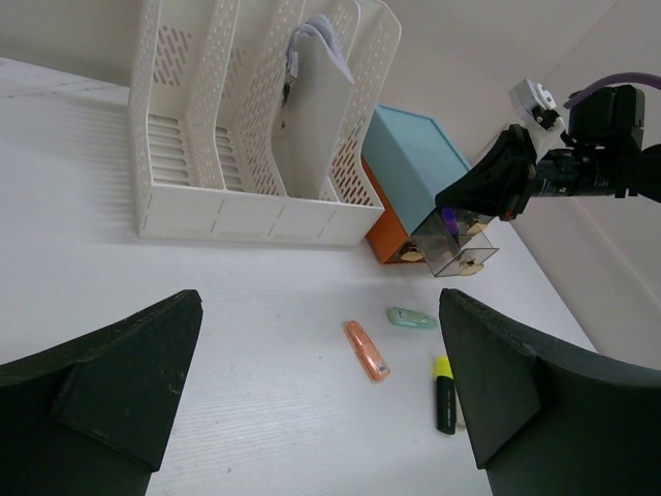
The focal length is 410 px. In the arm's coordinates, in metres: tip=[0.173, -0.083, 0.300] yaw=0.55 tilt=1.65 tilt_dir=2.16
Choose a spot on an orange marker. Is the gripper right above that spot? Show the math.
Orange marker: at (366, 350)
Where the gripper would land: (172, 489)
Error right in the image: about 0.195 m
Error up in the image: about 0.178 m
Image right, in the arm's axes = (cos(yaw), sin(yaw)) = (cos(0.55), sin(0.55)) = (0.853, 0.523)
Image up, in the arm's axes = (-sin(yaw), cos(yaw)) = (-0.523, 0.853)
Move = error right * image right + error up * image up = 0.195 * (0.853, 0.523) + 0.178 * (-0.523, 0.853) = (0.073, 0.254) m
New position = tip + move = (0.173, -0.083) + (0.073, 0.254) = (0.246, 0.171) m
Distance to move = sqrt(0.073^2 + 0.254^2) = 0.264 m
Lined up (within 0.02 m)? 0.264 >= 0.02, so no
